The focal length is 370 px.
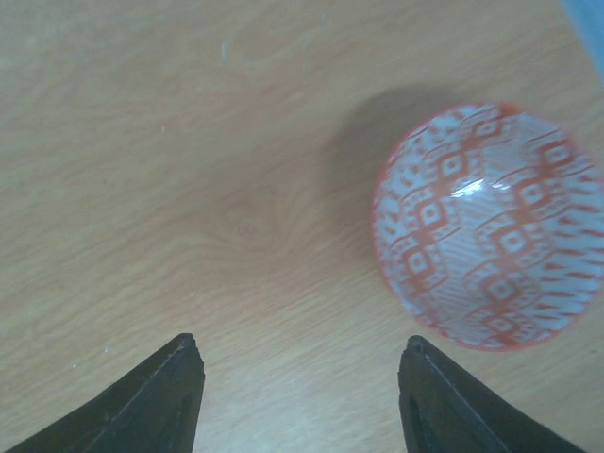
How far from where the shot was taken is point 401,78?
234 millimetres

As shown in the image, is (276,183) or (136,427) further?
(276,183)

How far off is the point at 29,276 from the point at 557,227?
0.296 m

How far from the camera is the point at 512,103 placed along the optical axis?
0.237 metres

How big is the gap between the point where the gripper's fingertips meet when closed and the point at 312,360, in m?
0.131

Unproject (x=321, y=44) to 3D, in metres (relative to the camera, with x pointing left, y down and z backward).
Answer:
(-0.014, -0.113, -0.233)

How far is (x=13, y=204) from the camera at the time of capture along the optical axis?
8.48 inches

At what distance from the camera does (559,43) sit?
0.242 metres

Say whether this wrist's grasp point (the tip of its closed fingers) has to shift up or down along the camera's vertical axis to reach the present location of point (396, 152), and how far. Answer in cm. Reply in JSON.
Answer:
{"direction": "up", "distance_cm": 6.8}

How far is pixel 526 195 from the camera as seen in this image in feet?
0.681

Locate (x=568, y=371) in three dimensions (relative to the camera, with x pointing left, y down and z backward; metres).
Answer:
(-0.165, 0.091, -0.225)

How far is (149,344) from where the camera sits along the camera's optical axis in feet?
0.700

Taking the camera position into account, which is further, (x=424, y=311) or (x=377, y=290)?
(x=377, y=290)

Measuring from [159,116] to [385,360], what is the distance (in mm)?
200

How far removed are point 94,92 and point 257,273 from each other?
0.147 metres

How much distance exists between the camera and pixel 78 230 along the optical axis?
216mm

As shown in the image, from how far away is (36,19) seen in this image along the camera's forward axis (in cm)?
22.5

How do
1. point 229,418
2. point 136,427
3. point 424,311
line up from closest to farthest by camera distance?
point 136,427, point 424,311, point 229,418

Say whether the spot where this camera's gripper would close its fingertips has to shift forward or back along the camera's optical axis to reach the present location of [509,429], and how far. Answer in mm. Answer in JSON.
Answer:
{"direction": "back", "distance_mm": 43}

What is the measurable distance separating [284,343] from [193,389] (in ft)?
0.437

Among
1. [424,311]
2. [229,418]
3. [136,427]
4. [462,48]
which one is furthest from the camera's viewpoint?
[462,48]

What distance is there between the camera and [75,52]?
225mm

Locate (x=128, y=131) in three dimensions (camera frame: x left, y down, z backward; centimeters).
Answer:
(10.3, -5.6, -22.2)

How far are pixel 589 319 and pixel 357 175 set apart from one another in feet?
0.559

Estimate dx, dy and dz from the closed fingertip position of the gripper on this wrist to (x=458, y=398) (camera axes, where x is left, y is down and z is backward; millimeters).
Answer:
(-26, -4, 34)

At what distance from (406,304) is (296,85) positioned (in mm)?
146
